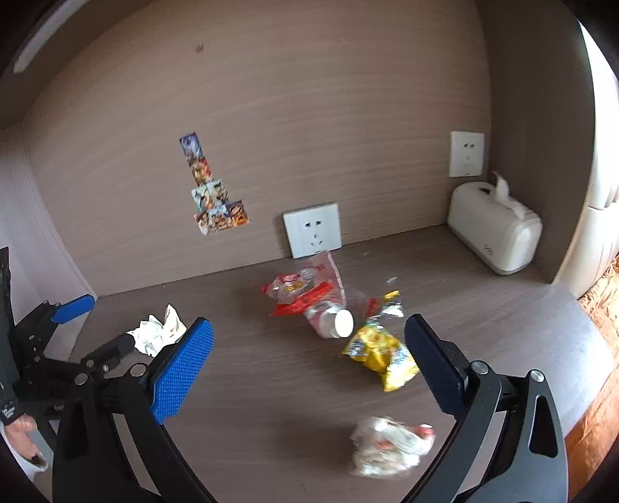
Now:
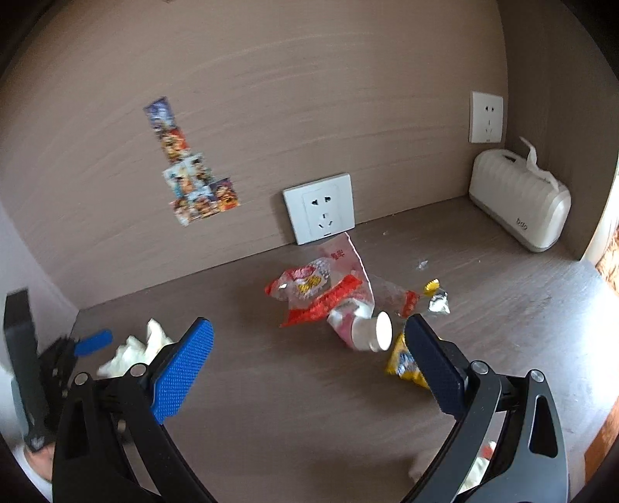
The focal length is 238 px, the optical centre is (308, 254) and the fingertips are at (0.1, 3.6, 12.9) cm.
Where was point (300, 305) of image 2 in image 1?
[285, 301]
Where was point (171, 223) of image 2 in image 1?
[191, 232]
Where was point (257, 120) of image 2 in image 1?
[266, 158]
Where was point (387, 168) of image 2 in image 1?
[371, 199]
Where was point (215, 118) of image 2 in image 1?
[233, 154]
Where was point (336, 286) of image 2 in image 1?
[314, 288]
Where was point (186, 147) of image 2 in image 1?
[210, 174]
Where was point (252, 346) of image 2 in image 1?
[245, 331]
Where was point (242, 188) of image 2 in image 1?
[251, 209]
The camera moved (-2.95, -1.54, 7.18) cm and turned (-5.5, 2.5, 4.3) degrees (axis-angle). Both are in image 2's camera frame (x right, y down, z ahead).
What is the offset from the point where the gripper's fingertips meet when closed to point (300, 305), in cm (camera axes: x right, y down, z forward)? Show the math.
Same point in image 1: (285, 301)
Lens distortion: small
With the camera's turn undone = (285, 301) rotated by (5.5, -2.5, -4.3) degrees = (278, 280)
Disparity in y = 280 − 305 = -25 px
Pixels from centre = 280 − 254 = 26 px
Depth = (focal length × move down − pixels from centre × move ahead) / disparity = (238 × (-1.54) − 26 × 7.18) / (-25) = (-366.52 − 186.68) / (-25) = -553.2 / (-25) = 22.1 cm
Right of the camera ≈ -0.8 cm
Down from the camera ≈ 4.9 cm
From the fingertips = (right, down, depth) − fingertips = (-0.8, 4.9, 22.1) − (0.1, 3.6, 12.9) = (-0.9, 1.3, 9.2) cm
Would closing now pinch that exact spot? no
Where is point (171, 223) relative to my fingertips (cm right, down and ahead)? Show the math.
Same point in image 1: (191, 232)
Lens distortion: too large to triangulate
Estimated depth ≈ 27.5 cm
Right of the camera ≈ -18.1 cm
Down from the camera ≈ -4.1 cm
From the fingertips = (right, down, depth) − fingertips = (-18.1, -4.1, 27.5) − (0.1, 3.6, 12.9) = (-18.2, -7.7, 14.6) cm
Would closing now pinch that exact spot? no
